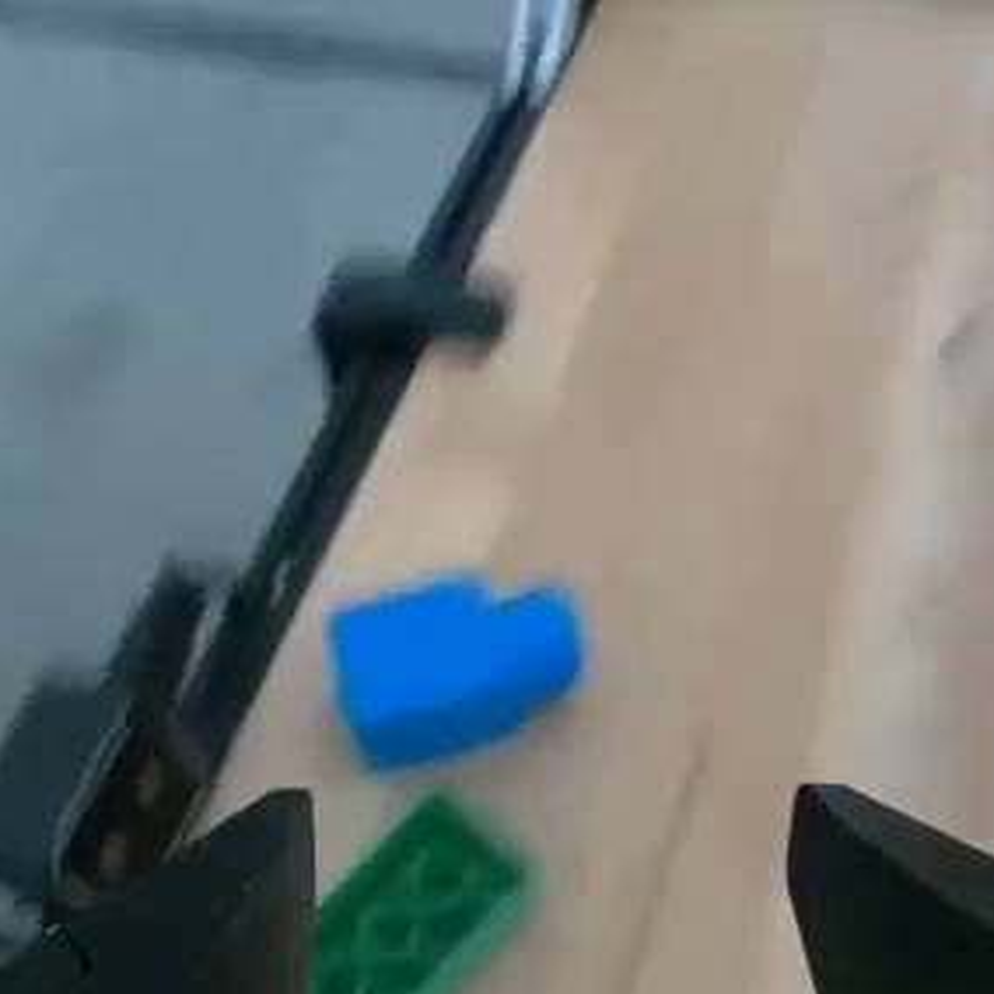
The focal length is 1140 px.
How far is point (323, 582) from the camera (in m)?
0.31
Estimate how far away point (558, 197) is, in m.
0.39
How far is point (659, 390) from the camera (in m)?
0.34
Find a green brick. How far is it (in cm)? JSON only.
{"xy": [407, 929], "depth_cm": 24.0}
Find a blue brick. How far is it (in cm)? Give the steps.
Pixel: (453, 666)
Edge pixels: (338, 699), (580, 630)
Span in pixels = √((580 - 338)² + (699 - 630)²) = 252 px
Real span ≈ 6.0 cm
Distance = focal length · real span / span in pixels = 1140 · 6.0 / 252 = 27.1 cm
